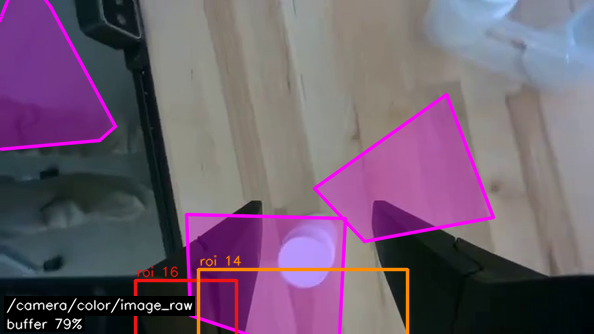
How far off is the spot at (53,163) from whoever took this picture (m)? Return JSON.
{"value_m": 1.049}
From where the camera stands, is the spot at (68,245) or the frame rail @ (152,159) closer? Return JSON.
{"value": "frame rail @ (152,159)"}
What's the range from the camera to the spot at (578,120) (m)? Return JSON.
{"value_m": 0.233}
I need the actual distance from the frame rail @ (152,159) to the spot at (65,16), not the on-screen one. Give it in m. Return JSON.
{"value_m": 1.117}
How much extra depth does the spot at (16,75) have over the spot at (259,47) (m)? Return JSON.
{"value_m": 0.812}
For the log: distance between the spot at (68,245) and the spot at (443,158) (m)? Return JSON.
{"value_m": 1.275}
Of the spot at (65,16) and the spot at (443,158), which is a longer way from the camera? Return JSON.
{"value": "spot at (65,16)"}
